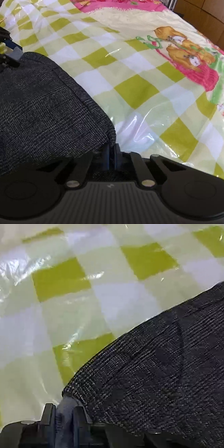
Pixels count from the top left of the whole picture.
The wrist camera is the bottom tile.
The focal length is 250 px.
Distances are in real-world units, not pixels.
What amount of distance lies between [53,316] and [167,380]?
116 mm

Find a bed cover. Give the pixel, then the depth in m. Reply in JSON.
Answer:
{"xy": [29, 286], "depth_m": 0.246}

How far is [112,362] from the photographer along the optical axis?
18.2 centimetres

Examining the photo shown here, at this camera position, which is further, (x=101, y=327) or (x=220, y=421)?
(x=101, y=327)

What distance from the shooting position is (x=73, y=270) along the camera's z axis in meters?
0.263

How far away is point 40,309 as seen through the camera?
0.753 ft

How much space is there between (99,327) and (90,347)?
0.069 ft

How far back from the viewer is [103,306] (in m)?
0.232

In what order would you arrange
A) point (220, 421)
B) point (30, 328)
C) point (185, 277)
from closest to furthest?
point (220, 421) < point (30, 328) < point (185, 277)

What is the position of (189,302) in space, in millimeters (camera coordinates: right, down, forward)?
(72, -31, 225)

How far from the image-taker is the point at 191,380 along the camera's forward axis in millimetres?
174

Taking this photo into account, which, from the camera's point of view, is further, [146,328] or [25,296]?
[25,296]

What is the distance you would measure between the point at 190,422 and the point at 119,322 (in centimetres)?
10.6

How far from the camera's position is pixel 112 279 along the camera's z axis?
255 millimetres

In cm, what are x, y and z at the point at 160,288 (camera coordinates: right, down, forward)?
(4.9, -4.8, 24.8)

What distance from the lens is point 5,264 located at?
10.37 inches

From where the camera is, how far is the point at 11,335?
0.211 metres

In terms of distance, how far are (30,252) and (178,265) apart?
17.4 cm
